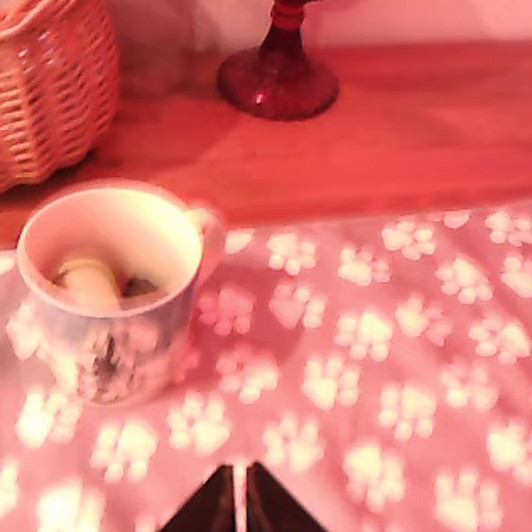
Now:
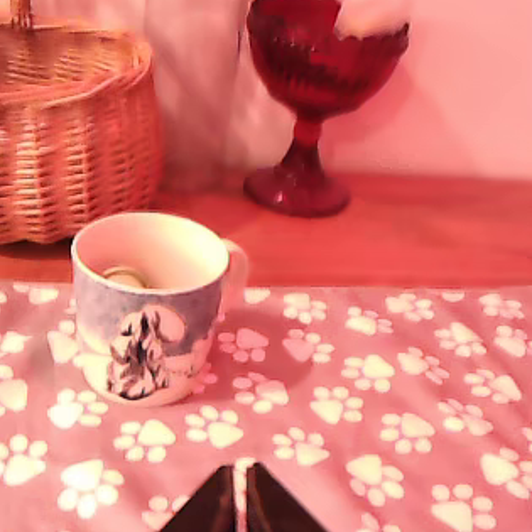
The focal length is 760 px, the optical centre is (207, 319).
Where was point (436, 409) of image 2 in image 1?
[438, 378]
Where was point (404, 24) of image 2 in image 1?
out of view
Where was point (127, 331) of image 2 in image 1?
[92, 350]
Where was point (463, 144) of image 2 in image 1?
[469, 3]
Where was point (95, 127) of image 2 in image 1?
[31, 63]
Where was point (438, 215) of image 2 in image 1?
[439, 101]
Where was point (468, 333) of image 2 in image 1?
[473, 270]
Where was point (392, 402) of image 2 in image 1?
[391, 374]
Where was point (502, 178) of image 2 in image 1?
[512, 39]
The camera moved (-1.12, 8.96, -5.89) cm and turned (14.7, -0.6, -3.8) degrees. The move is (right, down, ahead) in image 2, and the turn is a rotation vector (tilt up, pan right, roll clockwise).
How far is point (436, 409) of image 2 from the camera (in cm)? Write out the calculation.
Same point in image 1: (438, 378)
Lens distortion: small
Without the rotation = (438, 378) rotated by (-14.7, 0.6, 3.8) degrees = (449, 600)
Disparity in y = 600 − 409 = 191 px
Pixels from centre = 600 − 319 = 281 px
Depth = (focal length × move down − pixels from centre × move ahead) ÷ disparity = (760 × 8.96 − 281 × (-5.89)) ÷ 191 = (6809.6 − (-1655.09)) ÷ 191 = 8464.69 ÷ 191 = 44.3 cm
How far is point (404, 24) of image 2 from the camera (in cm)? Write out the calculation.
Same point in image 1: out of view, so can't triangulate
Depth ≈ 56.3 cm
